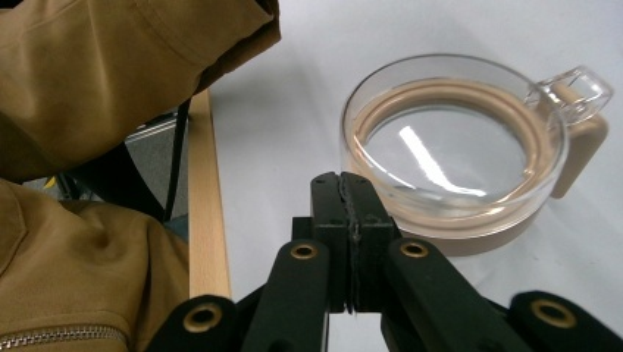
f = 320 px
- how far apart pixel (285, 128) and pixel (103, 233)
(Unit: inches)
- 6.6 inches
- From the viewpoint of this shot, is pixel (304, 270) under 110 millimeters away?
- yes
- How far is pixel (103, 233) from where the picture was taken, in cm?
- 25.2 centimeters
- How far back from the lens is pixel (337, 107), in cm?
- 27.5 centimeters
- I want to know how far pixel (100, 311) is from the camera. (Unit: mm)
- 198 millimeters
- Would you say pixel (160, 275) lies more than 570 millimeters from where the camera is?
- no
